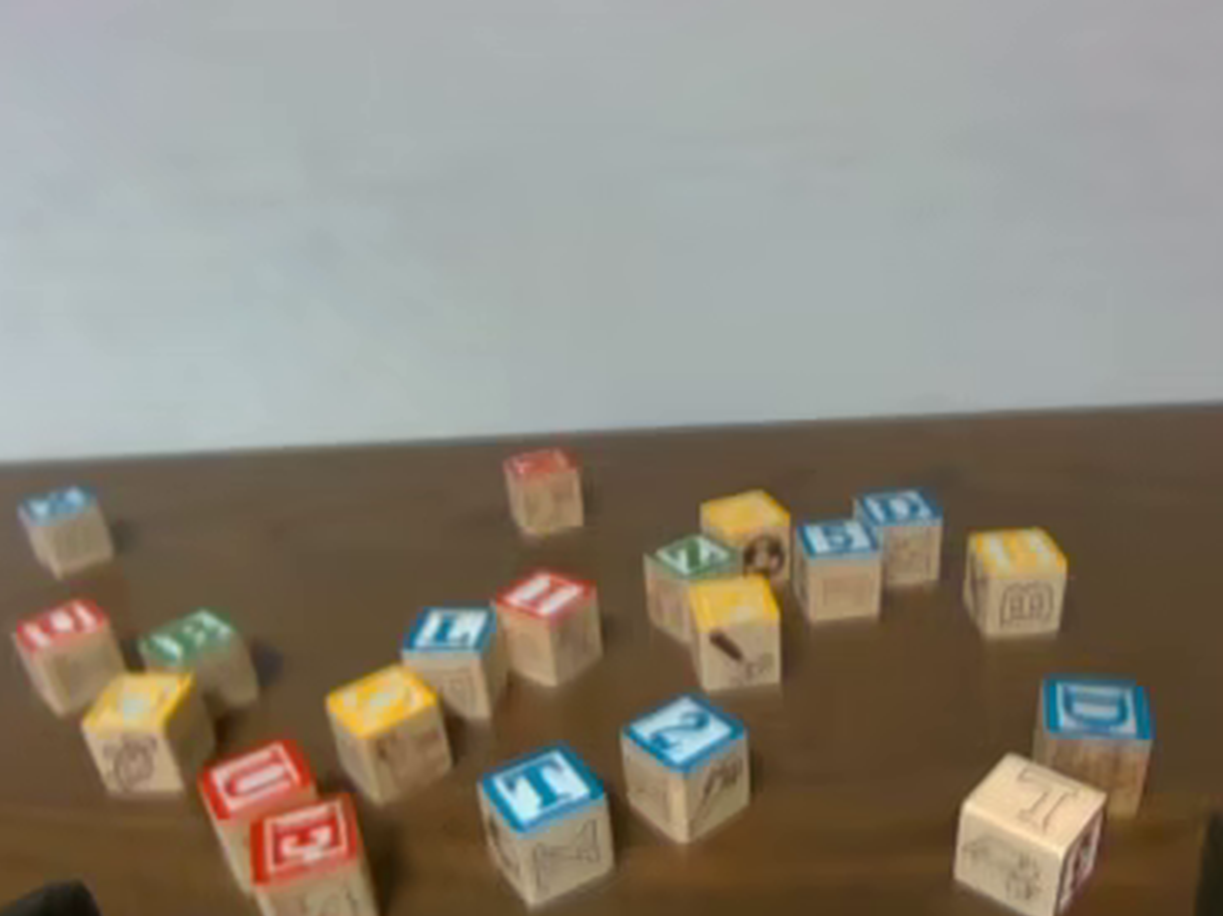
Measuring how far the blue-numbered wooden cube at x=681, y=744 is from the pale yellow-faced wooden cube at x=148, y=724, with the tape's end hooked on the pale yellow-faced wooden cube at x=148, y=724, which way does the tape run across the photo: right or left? right
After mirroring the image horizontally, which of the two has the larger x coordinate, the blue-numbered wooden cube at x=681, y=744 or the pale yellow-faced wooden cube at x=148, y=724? the pale yellow-faced wooden cube
